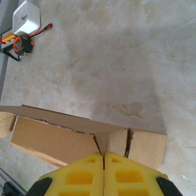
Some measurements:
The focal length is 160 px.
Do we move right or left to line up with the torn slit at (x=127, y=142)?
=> right
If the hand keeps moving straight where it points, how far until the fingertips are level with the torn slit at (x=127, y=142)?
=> 4.6cm
